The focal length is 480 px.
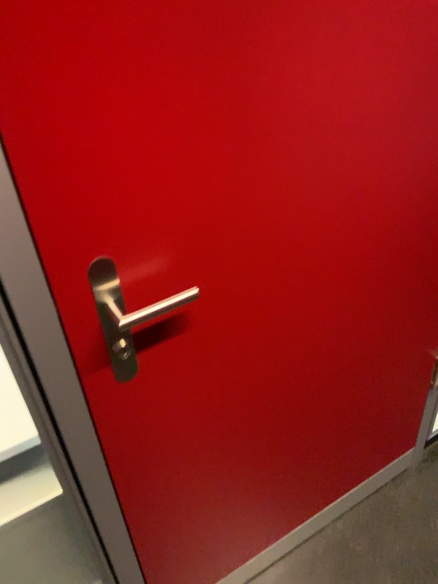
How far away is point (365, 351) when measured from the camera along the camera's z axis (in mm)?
1173

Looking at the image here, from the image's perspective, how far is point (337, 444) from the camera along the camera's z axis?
133cm

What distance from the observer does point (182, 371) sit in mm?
865

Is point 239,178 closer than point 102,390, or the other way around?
point 239,178

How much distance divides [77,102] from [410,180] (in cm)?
68

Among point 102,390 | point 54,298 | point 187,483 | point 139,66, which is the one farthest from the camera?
point 187,483

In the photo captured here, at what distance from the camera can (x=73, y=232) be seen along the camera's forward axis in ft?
2.07

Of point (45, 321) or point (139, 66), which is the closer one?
point (139, 66)

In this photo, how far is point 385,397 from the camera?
4.42 ft

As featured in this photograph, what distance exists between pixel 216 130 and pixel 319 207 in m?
0.27

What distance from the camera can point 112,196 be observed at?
2.10 ft

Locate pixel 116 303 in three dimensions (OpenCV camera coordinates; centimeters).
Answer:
(-15, 3, 72)

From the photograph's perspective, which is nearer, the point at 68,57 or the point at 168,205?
the point at 68,57

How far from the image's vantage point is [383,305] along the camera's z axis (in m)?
1.12

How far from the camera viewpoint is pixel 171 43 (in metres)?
0.59

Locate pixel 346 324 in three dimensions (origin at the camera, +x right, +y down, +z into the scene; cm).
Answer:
(29, 9, 108)

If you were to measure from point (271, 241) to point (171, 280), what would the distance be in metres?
0.20

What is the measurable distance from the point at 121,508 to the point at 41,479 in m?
0.19

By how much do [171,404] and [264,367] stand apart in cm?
21

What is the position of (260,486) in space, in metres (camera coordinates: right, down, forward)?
(0.10, 0.50, 1.20)

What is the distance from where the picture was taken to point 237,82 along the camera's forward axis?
661 mm

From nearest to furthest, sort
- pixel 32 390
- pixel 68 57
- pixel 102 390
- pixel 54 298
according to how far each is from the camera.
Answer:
pixel 68 57
pixel 54 298
pixel 32 390
pixel 102 390

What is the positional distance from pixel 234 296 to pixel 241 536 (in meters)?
0.77
